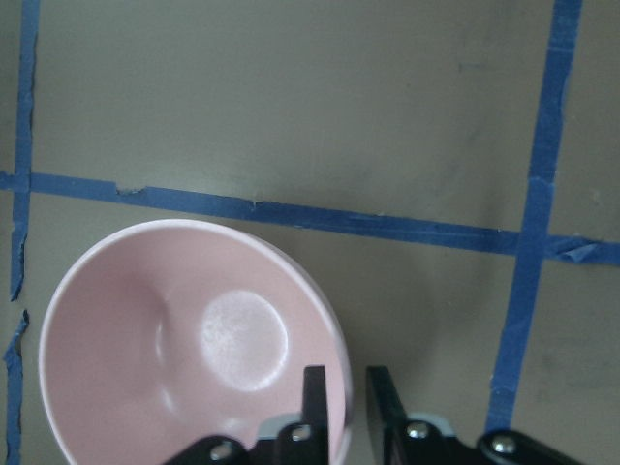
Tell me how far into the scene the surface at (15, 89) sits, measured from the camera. 22.5 cm
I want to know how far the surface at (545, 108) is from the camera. 17.4 cm
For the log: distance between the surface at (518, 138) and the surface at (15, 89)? 23.9 cm
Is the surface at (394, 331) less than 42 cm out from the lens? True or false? true
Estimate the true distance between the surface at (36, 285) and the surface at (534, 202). 24.1 cm
